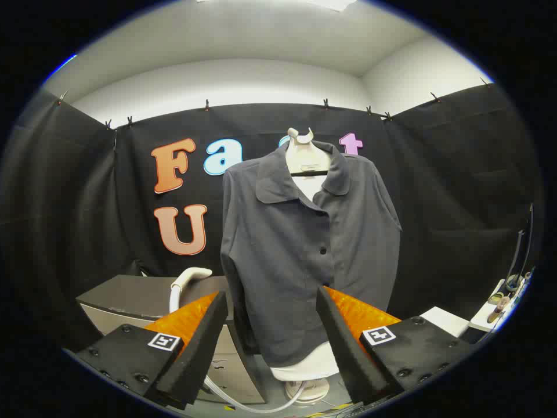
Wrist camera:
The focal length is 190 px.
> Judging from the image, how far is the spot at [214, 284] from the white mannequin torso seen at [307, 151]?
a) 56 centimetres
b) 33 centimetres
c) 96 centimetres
a
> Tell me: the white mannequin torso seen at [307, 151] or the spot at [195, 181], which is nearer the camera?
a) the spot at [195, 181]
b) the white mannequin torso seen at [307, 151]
b
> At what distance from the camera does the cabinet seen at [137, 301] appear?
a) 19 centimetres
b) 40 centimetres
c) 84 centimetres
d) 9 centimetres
b
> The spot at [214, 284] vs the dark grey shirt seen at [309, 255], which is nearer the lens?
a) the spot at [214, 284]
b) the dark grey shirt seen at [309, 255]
b
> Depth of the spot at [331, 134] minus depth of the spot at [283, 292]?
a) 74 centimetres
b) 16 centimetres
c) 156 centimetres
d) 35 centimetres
a
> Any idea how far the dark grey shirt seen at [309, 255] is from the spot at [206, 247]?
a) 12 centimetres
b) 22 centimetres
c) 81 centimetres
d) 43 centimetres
c
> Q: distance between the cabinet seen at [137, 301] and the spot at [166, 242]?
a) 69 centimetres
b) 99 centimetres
a
